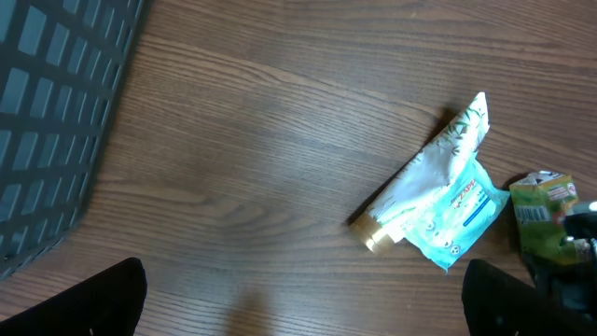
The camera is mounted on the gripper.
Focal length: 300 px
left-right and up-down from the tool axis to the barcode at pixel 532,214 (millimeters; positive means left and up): -271, -129
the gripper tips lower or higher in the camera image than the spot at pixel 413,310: higher
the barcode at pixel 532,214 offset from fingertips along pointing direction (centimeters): 22
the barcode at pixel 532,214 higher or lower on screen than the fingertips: higher
